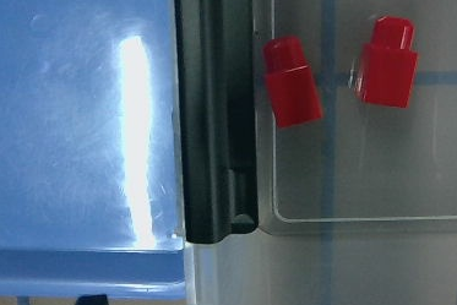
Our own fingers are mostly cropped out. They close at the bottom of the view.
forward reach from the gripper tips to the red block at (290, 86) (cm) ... 22.3
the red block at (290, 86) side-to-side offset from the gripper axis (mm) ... right: 22
